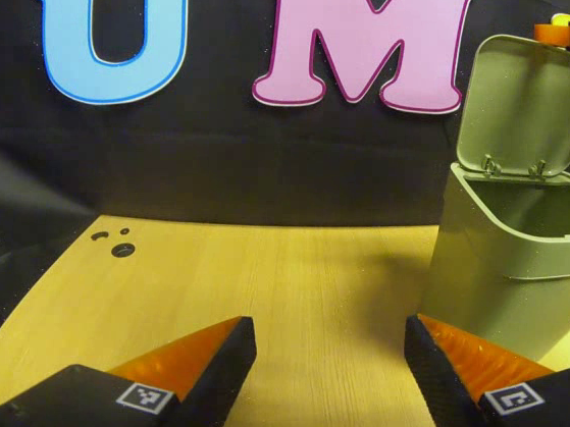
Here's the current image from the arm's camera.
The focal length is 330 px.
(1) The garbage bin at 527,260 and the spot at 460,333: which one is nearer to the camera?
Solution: The spot at 460,333 sits closer.
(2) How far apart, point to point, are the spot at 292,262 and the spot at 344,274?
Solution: Around 102 mm.
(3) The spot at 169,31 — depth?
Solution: Roughly 400 mm from the viewpoint.
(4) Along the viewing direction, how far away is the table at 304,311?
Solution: Approximately 502 mm.
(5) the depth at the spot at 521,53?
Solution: Estimated at 269 mm.
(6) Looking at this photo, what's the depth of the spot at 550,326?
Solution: It's 261 mm away.
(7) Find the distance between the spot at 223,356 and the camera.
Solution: Close to 119 mm.
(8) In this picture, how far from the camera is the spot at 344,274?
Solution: It's about 580 mm away.
